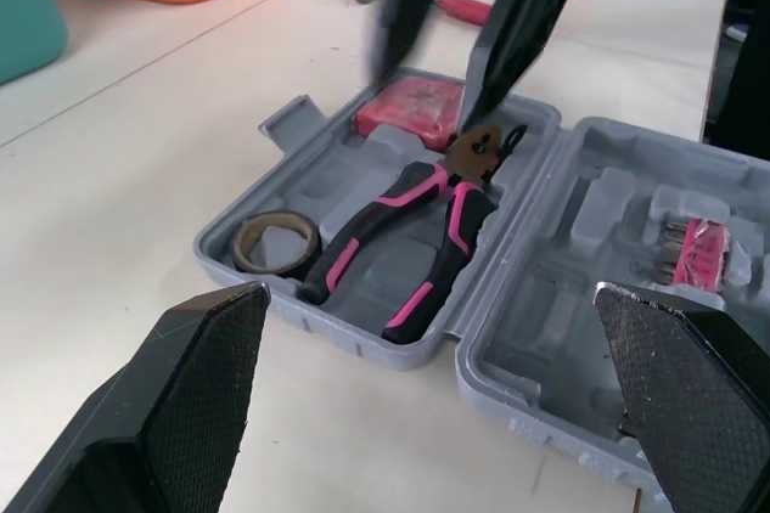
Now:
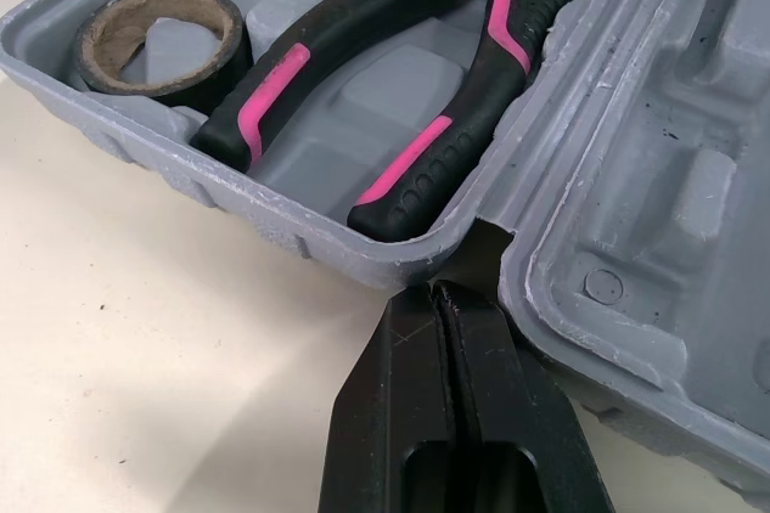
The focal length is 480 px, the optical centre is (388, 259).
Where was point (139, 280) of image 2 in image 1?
[150, 292]
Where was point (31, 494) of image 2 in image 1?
[98, 376]
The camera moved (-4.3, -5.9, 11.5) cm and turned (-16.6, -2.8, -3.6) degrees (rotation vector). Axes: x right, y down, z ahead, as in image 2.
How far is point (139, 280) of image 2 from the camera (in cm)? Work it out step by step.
Same point in image 1: (150, 292)
Lens distortion: small
With the camera's turn undone = (150, 292) rotated by (16.6, 2.8, 3.6) degrees = (176, 137)
Disparity in y = 137 - 280 = -143 px
Pixels from centre = 137 - 259 = -122 px
Depth = (focal length * move down - pixels from centre * move ahead) / disparity = (480 * (-5.9) - (-122) * 11.5) / (-143) = (-2832 - (-1403)) / (-143) = -1429 / (-143) = 10.0 cm
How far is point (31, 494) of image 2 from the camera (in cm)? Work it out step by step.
Same point in image 1: (98, 376)
Lens distortion: small
With the camera's turn undone = (98, 376) rotated by (16.6, 2.8, 3.6) degrees = (133, 217)
Disparity in y = 217 - 494 = -277 px
Pixels from centre = 217 - 259 = -42 px
Depth = (focal length * move down - pixels from centre * move ahead) / disparity = (480 * (-5.9) - (-42) * 11.5) / (-277) = (-2832 - (-483)) / (-277) = -2349 / (-277) = 8.5 cm
